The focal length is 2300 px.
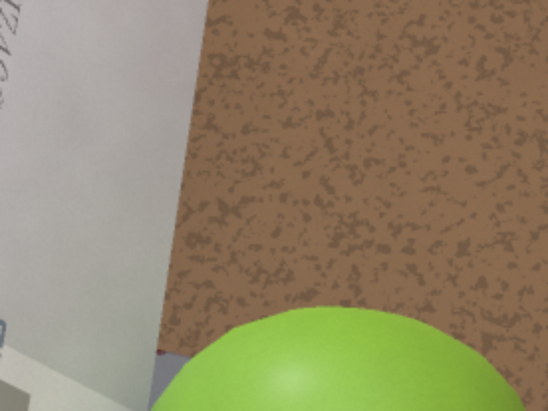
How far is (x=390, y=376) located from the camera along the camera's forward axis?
0.403 m

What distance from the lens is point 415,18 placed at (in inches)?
22.09

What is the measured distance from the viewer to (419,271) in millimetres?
527

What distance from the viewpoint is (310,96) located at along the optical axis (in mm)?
553

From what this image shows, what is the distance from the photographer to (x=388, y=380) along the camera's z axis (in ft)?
1.318

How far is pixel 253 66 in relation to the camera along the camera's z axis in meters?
0.559

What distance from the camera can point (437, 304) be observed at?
1.715 ft
